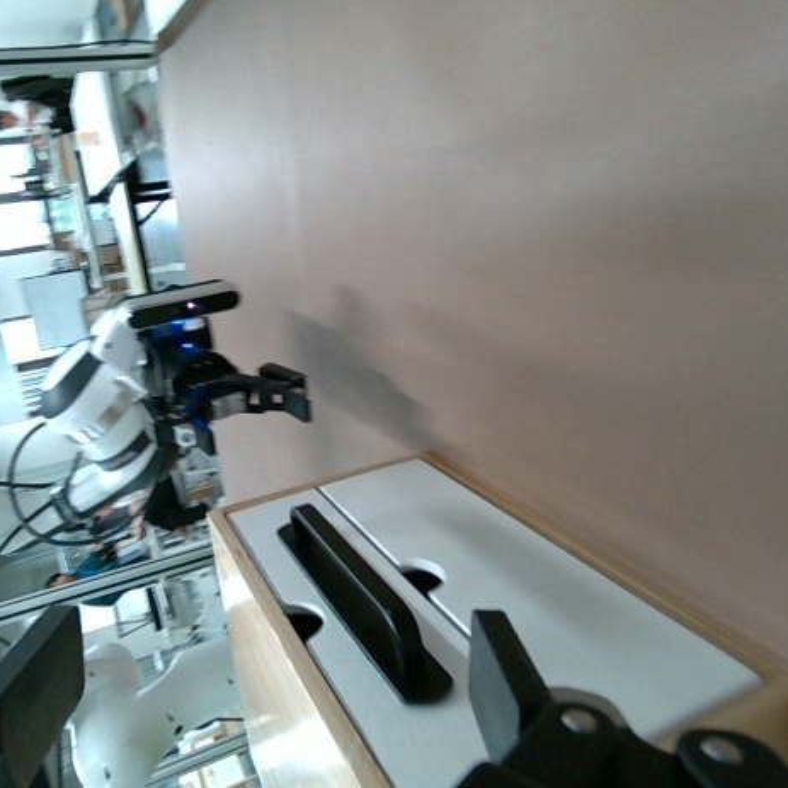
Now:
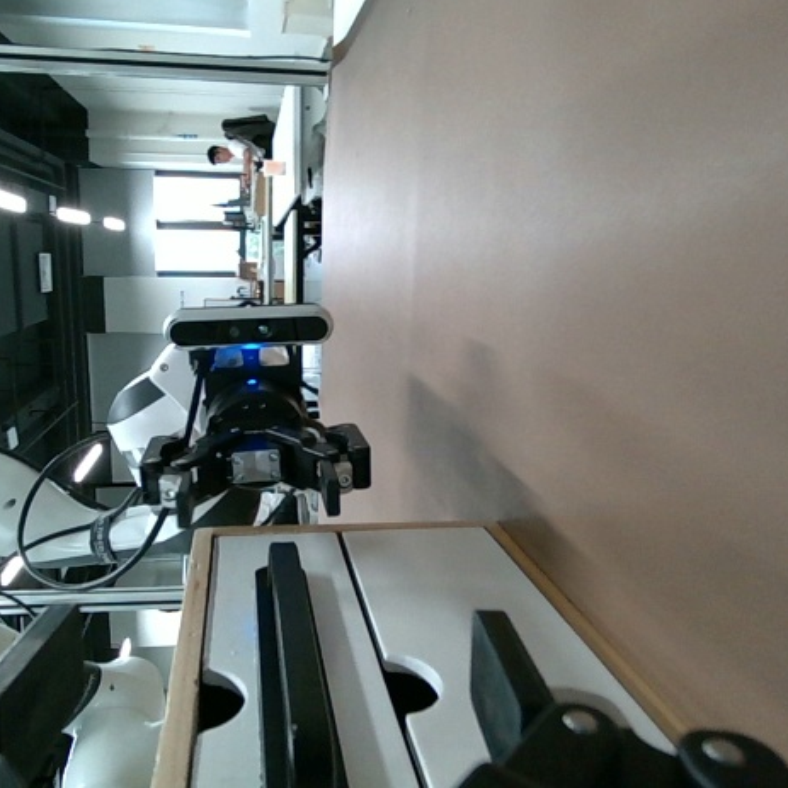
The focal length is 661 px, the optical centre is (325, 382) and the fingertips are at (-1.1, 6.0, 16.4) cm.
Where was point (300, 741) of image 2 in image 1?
[396, 617]
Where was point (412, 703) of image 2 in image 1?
[426, 587]
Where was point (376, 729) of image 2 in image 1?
[417, 607]
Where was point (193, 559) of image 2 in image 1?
[219, 534]
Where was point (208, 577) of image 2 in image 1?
[241, 545]
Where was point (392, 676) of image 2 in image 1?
[408, 574]
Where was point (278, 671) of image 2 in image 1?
[352, 584]
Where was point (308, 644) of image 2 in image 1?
[361, 563]
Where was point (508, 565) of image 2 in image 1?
[449, 483]
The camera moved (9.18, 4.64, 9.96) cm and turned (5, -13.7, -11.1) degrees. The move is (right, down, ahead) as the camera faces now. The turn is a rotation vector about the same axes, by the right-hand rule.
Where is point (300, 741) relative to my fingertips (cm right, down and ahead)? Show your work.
Match in image 1: (396, 617)
Lens distortion: small
With the camera's turn undone = (396, 617) rotated by (-5, 13.7, 11.1) degrees = (510, 724)
Parallax in x = 510 − 300 = 210 px
Pixels from centre = 510 − 325 = 185 px
Depth = (focal length × move right − pixels from centre × move ahead) ÷ parallax = (661 × 9.18 − 185 × 9.96) ÷ 210 = (6067.98 − 1842.6) ÷ 210 = 4225.38 ÷ 210 = 20.1 cm
Right of the camera = (x − centre x) × depth ÷ focal length = (300 − 325) × 20.1 ÷ 661 = -0.8 cm
Down from the camera = (y − centre y) × depth ÷ focal length = (741 − 382) × 20.1 ÷ 661 = 10.9 cm
From the fingertips = (right, down, depth) − fingertips = (-0.8, 10.9, 20.1) − (-1.1, 6.0, 16.4) = (0.3, 4.9, 3.7) cm
If I closed now, would that point be between the fingertips? no
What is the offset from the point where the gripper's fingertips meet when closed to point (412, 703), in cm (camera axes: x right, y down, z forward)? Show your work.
Match in image 1: (426, 587)
Lens distortion: small
With the camera's turn undone = (426, 587) rotated by (-5, 13.7, 11.1) degrees = (550, 701)
Parallax in x = 550 − 412 = 138 px
Pixels from centre = 550 − 325 = 225 px
Depth = (focal length × move right − pixels from centre × move ahead) ÷ parallax = (661 × 9.18 − 225 × 9.96) ÷ 138 = (6067.98 − 2241) ÷ 138 = 3826.98 ÷ 138 = 27.7 cm
Right of the camera = (x − centre x) × depth ÷ focal length = (412 − 325) × 27.7 ÷ 661 = 3.6 cm
Down from the camera = (y − centre y) × depth ÷ focal length = (703 − 382) × 27.7 ÷ 661 = 13.5 cm
From the fingertips = (right, down, depth) − fingertips = (3.6, 13.5, 27.7) − (-1.1, 6.0, 16.4) = (4.7, 7.5, 11.3) cm
If I closed now, would that point be between the fingertips? no
